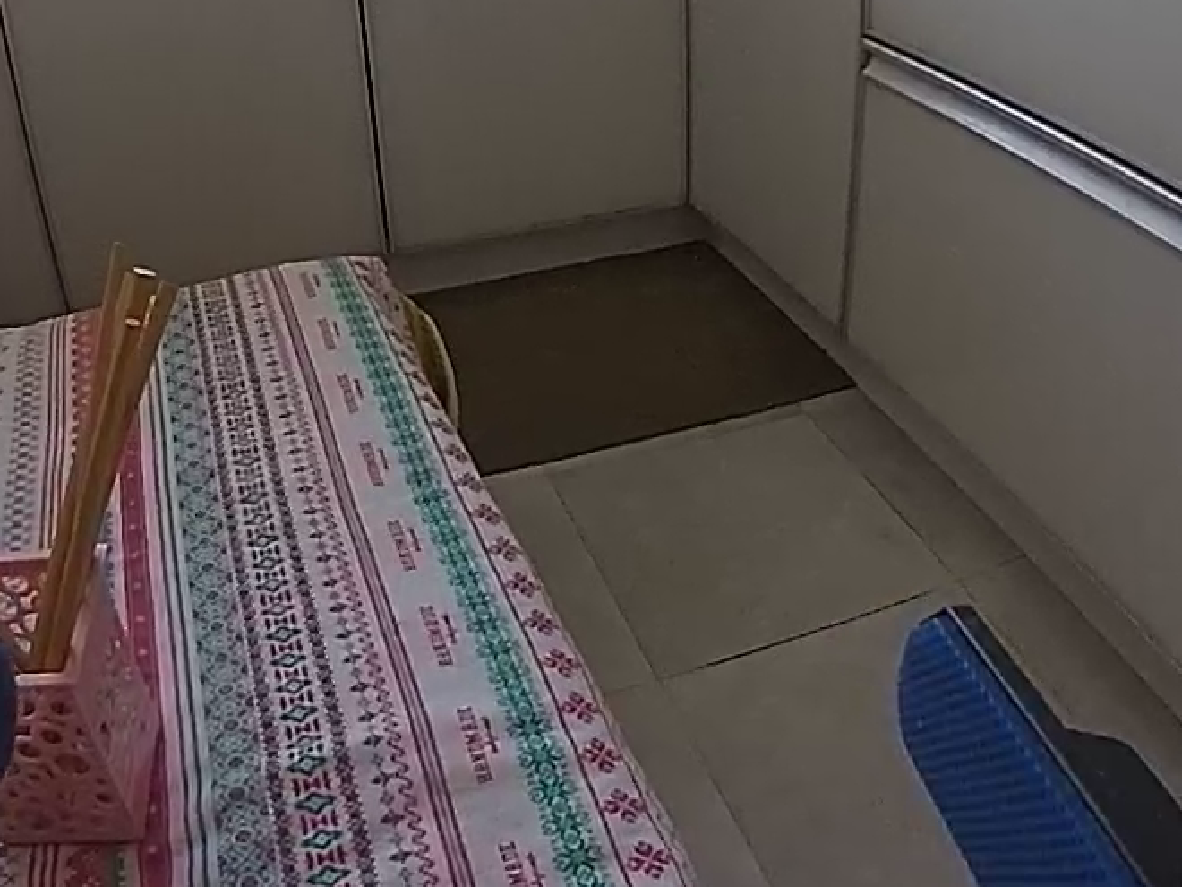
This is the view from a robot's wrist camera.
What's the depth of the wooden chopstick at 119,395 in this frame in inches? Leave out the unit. 15.4
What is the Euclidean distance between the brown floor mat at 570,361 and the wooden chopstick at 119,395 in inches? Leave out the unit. 35.4
